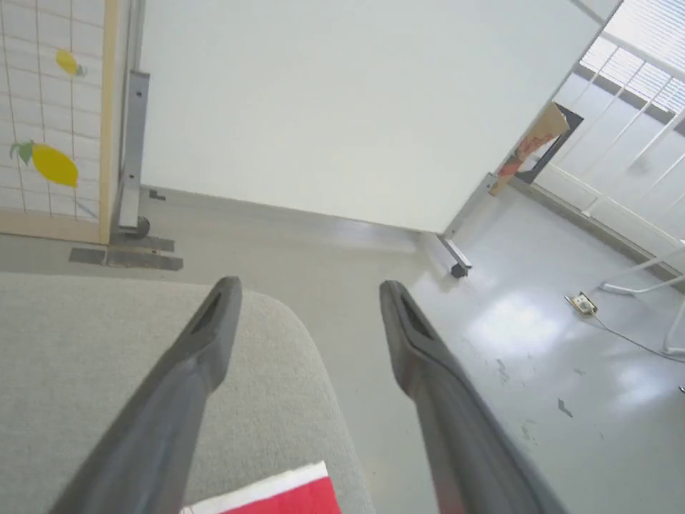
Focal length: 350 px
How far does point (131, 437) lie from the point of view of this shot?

5.7cm.

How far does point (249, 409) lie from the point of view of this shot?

31.1cm.

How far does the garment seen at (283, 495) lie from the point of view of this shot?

25.4cm.

